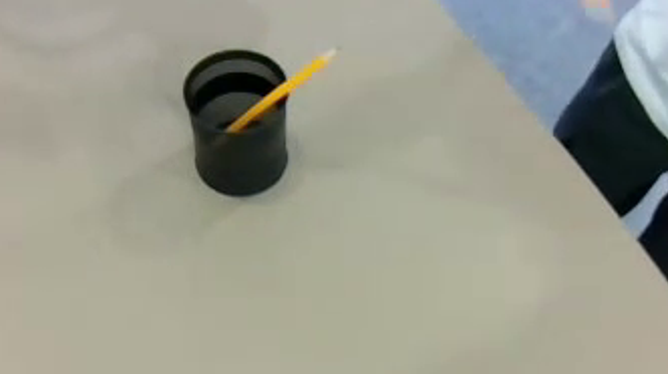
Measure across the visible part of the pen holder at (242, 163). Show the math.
Actual size ≈ 12.1 cm
Edges: (233, 51), (237, 195)
Size in the image = √((237 − 233)² + (195 − 51)²) = 144 px
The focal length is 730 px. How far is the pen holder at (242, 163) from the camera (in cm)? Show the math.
Distance = focal length × actual size / size in the image = 730 × 12.1 / 144 = 61.3 cm
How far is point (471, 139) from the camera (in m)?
0.65
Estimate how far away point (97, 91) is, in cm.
68.0
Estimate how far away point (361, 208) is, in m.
0.62
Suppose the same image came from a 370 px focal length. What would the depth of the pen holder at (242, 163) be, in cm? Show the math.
Distance = focal length × actual size / size in the image = 370 × 12.1 / 144 = 31.1 cm
